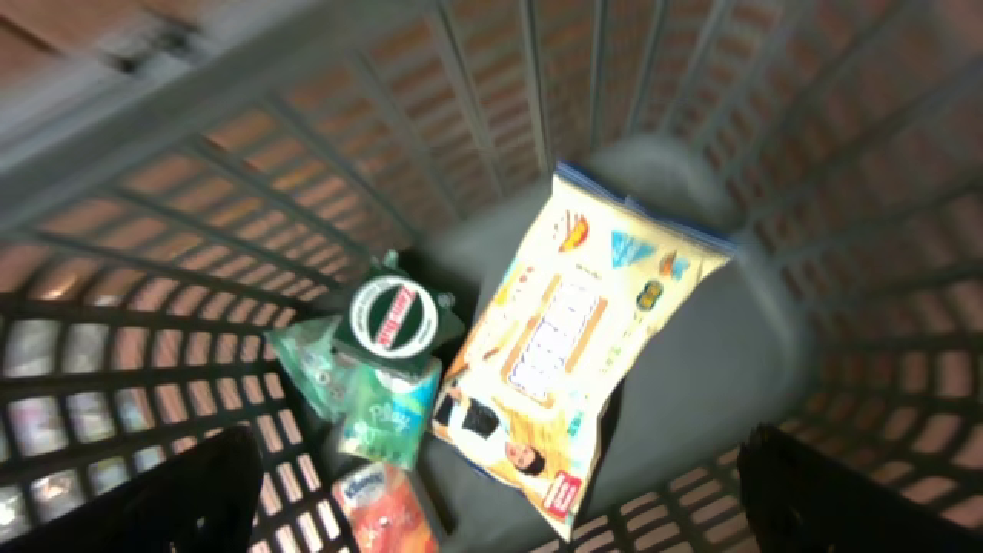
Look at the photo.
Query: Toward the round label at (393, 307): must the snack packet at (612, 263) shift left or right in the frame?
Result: Left
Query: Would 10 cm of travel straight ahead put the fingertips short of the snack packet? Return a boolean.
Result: True
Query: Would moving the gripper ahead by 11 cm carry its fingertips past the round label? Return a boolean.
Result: False
